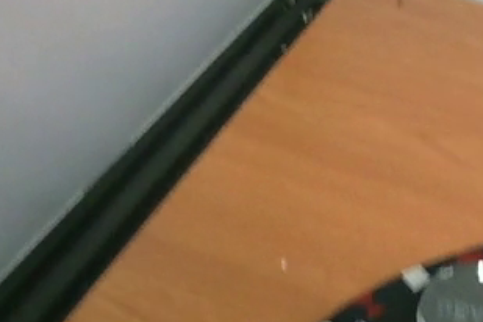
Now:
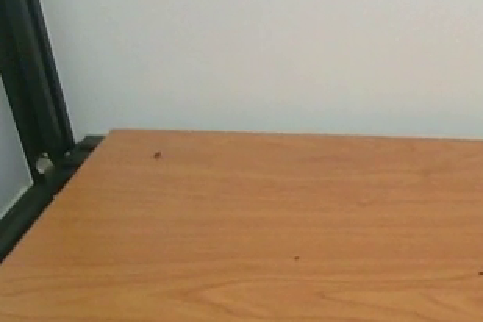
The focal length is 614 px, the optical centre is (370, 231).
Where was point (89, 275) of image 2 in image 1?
[347, 96]
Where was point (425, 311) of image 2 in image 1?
out of view
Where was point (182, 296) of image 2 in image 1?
[420, 135]
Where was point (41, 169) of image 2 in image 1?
out of view
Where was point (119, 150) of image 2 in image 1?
out of view
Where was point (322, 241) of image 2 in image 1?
out of view
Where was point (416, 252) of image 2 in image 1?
out of view
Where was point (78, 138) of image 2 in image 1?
out of view
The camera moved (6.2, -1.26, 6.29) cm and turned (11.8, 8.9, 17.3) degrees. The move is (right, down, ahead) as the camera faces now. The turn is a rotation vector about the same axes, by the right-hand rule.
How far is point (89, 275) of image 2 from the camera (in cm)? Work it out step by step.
Same point in image 1: (347, 96)
Lens distortion: small
Corrected for the turn = (347, 96) rotated by (-11.8, -8.9, -17.3) degrees = (232, 249)
Disparity in x = 232 − 89 = 143 px
Pixels from centre = 232 − 370 = -138 px
Depth = (focal length × move right − pixels from centre × move ahead) / disparity = (614 × 6.2 − (-138) × 6.29) / 143 = (3806.8 − (-868.02)) / 143 = 4674.82 / 143 = 32.7 cm
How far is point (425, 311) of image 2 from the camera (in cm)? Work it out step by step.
Same point in image 1: out of view, so can't triangulate
Depth ≈ 31.1 cm
